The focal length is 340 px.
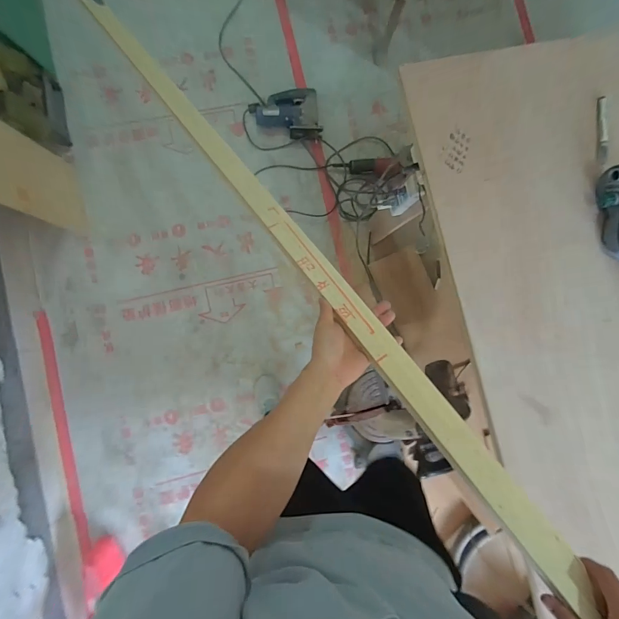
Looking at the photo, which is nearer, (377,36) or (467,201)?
(467,201)

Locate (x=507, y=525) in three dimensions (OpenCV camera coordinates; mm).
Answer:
(242, 264, 413)

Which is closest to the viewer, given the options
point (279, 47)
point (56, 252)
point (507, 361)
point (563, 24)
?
point (507, 361)

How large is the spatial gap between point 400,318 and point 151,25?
1.568 m

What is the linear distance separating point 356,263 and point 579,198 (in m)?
0.762

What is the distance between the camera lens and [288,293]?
133.3 cm

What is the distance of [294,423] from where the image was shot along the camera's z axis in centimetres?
42.4

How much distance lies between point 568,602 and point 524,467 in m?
0.207

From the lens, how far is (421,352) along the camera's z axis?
1.311m

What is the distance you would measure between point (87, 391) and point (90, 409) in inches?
2.65

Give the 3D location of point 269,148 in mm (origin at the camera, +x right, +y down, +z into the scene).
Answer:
(-158, -642, 1343)

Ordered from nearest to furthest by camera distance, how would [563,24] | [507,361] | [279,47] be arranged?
1. [507,361]
2. [279,47]
3. [563,24]

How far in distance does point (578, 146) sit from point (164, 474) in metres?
1.478

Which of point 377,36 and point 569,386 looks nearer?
point 569,386

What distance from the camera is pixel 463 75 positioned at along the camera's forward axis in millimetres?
597

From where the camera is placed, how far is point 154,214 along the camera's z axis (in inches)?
52.65

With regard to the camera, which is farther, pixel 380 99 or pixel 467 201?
pixel 380 99

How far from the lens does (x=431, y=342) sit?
125.3cm

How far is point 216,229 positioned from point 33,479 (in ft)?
3.401

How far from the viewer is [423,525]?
659 mm

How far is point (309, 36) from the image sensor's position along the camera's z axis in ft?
4.394

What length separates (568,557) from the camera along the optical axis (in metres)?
0.405

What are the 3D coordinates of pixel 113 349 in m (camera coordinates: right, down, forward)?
(-0.727, 0.149, 1.252)
